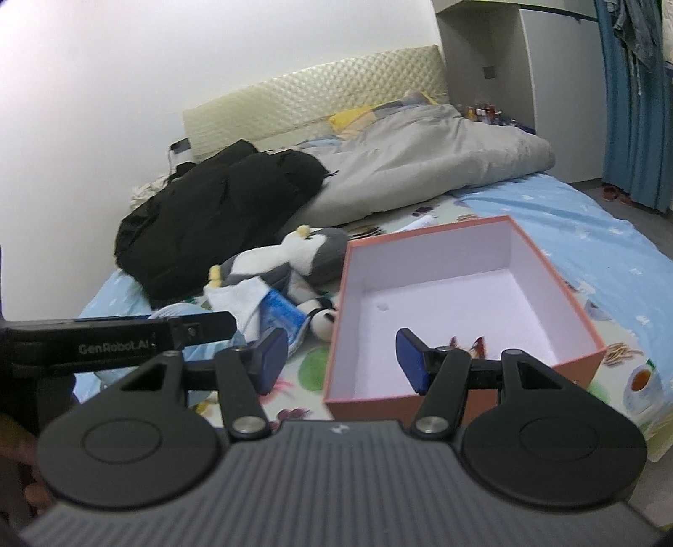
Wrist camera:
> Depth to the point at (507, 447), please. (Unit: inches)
roughly 1.8 in
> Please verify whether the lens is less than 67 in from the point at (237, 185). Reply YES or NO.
YES
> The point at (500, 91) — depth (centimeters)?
roughly 172.4 cm
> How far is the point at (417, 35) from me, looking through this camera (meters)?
roughly 1.640 m
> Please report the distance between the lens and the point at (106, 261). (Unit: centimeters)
roughly 144.0 cm
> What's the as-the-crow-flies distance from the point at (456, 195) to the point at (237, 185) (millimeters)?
roughly 618 mm
